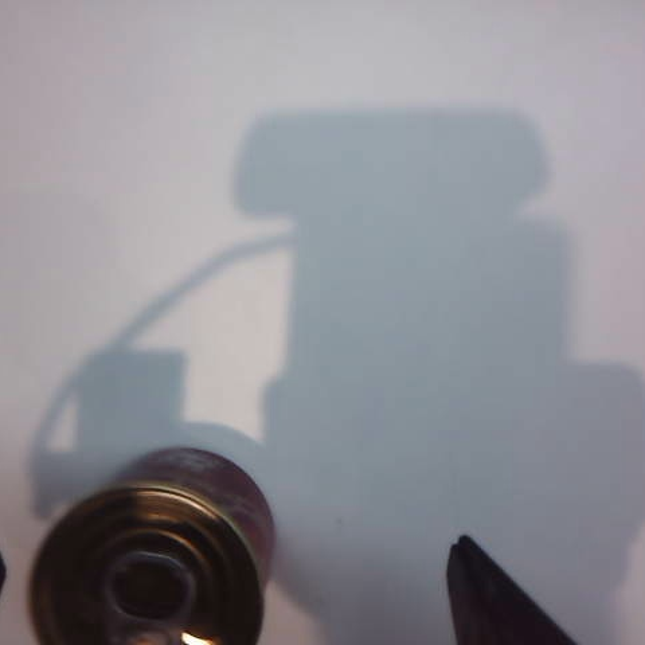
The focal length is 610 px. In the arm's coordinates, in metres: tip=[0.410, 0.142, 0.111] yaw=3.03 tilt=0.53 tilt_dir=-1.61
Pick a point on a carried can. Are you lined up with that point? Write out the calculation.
Carried can: pixel (159, 561)
Going straight down, the gripper lands at: (268, 445)
Offset right in the image ≈ -0.021 m
Offset up in the image ≈ -0.018 m
Image right, in the arm's axes = (cos(yaw), sin(yaw)) = (cos(3.03), sin(3.03)) = (-0.994, 0.111)
Image up, in the arm's axes = (-sin(yaw), cos(yaw)) = (-0.111, -0.994)
Move = offset right × image right + offset up × image up = -0.021 × (-0.994, 0.111) + (-0.018) × (-0.111, -0.994) = (0.023, 0.016) m
New position = tip + move = (0.410, 0.142) + (0.023, 0.016) = (0.433, 0.158) m
Length of the move = √(0.023² + 0.016²) = 0.028 m
Lined up (within 0.02 m)? 0.028 ≥ 0.02, so no
